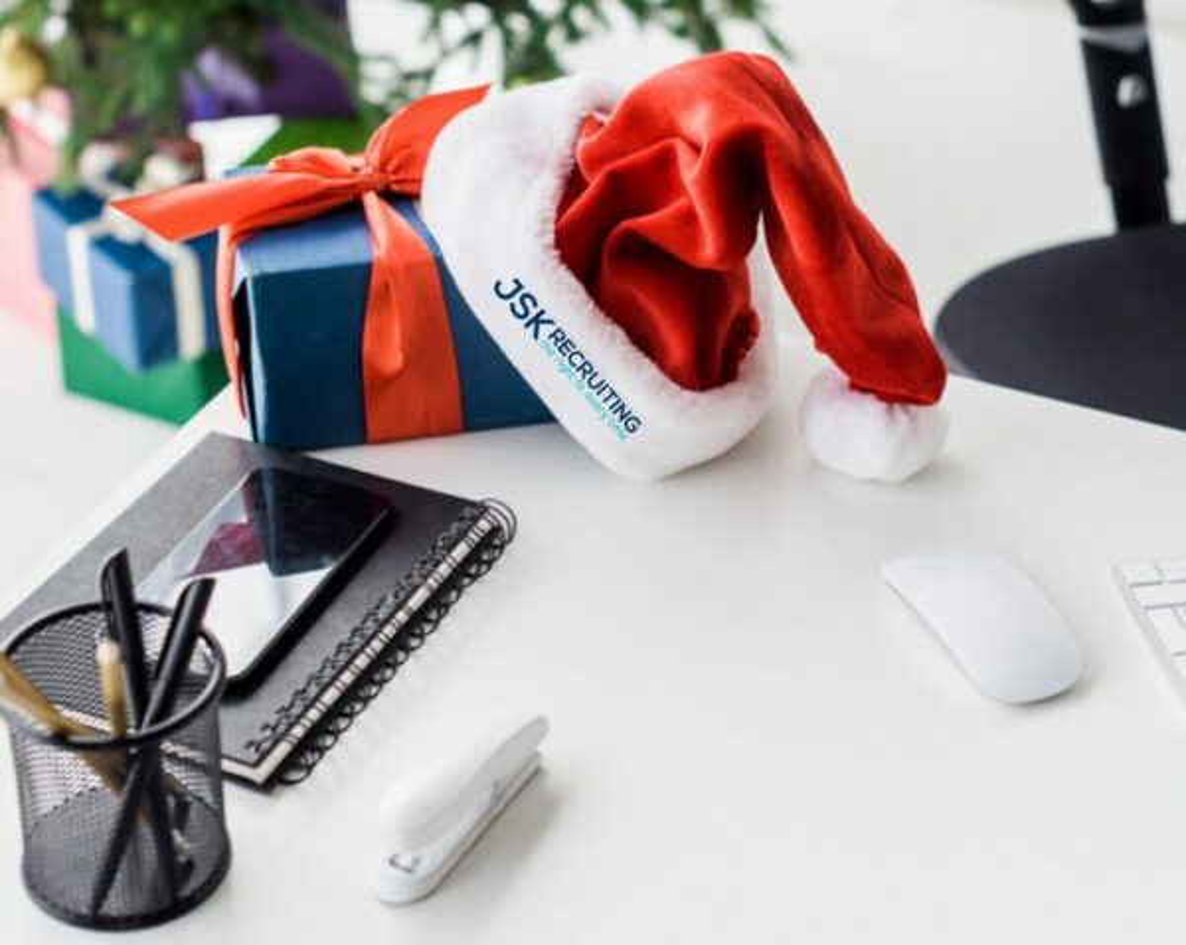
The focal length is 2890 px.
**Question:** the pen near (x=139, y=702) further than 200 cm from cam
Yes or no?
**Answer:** No

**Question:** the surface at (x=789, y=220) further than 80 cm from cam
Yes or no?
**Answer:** Yes

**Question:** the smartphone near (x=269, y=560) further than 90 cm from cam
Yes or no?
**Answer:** Yes

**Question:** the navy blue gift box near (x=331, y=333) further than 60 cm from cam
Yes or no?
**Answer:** Yes

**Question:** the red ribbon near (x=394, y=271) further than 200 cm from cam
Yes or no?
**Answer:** No

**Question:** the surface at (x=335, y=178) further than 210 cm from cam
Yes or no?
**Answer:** No

